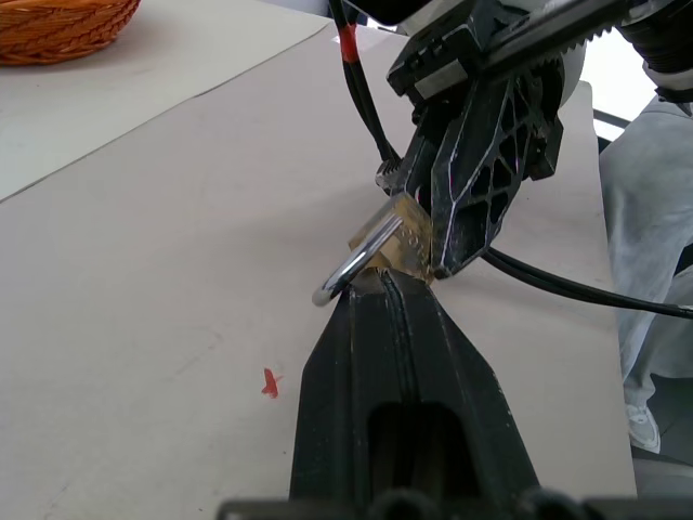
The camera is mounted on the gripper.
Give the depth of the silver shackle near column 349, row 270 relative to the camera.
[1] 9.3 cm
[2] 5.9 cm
1
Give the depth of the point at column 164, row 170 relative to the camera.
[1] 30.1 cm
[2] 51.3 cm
1
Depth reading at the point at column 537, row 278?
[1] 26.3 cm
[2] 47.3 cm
1
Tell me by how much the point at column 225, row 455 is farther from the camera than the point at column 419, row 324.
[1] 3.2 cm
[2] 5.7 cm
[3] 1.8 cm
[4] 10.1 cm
4
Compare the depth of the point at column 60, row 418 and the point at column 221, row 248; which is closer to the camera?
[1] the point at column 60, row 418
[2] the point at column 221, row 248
1
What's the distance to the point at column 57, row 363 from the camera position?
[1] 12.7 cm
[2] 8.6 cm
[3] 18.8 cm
3
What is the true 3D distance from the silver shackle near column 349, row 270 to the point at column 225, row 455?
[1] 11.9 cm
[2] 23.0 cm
1
